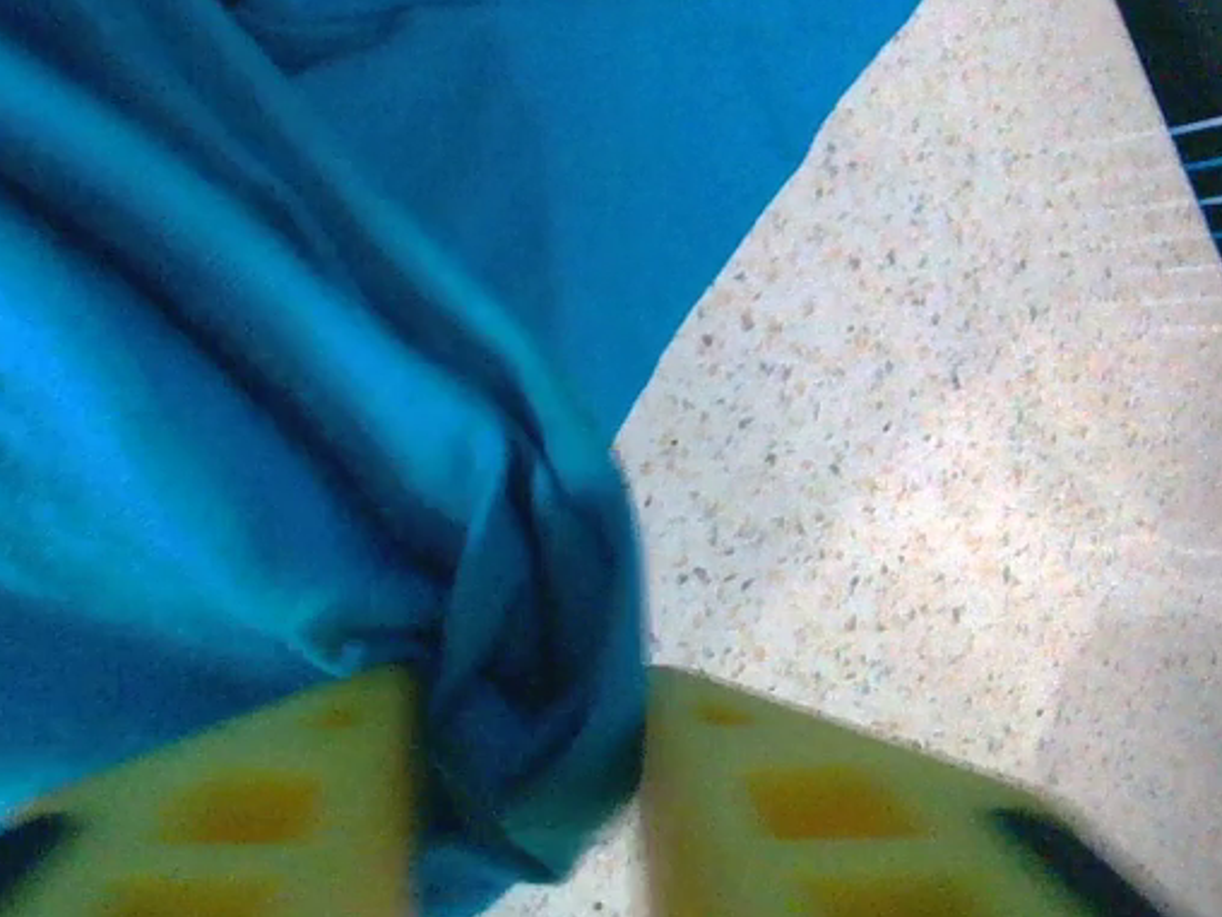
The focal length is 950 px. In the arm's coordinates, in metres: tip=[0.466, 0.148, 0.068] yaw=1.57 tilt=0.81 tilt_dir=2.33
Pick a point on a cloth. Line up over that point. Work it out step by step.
Cloth: pixel (251, 167)
Where the gripper would land: (522, 713)
Error right in the picture ≈ -0.016 m
Error up in the picture ≈ 0.059 m
Picture right, in the arm's axes = (cos(yaw), sin(yaw)) = (cos(1.57), sin(1.57)) = (0.001, 1.000)
Picture up, in the arm's axes = (-sin(yaw), cos(yaw)) = (-1.000, 0.001)
Move = error right × picture right + error up × picture up = -0.016 × (0.001, 1.000) + 0.059 × (-1.000, 0.001) = (-0.059, -0.016) m
Goal = tip + move = (0.466, 0.148) + (-0.059, -0.016) = (0.407, 0.132) m
Length of the move = √((-0.059)² + (-0.016)²) = 0.061 m
Lined up before the move (within 0.02 m)? 0.061 ≥ 0.02, so no
